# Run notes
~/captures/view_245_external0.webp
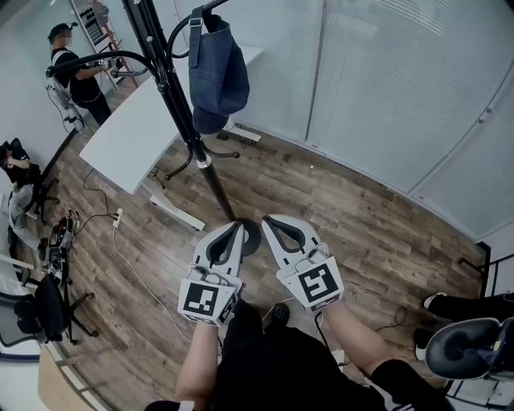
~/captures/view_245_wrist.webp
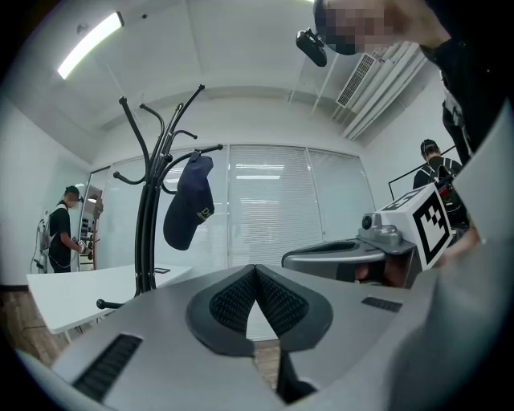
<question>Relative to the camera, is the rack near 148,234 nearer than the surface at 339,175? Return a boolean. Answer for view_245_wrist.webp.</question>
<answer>True</answer>
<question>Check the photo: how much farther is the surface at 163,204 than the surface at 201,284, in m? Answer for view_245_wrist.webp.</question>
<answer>1.22</answer>
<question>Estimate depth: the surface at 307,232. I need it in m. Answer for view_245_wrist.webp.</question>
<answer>1.36</answer>
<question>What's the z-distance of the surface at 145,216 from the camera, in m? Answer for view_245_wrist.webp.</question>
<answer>0.24</answer>
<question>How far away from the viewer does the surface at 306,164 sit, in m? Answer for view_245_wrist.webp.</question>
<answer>1.56</answer>
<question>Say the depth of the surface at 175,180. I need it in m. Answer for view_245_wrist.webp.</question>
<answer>1.38</answer>
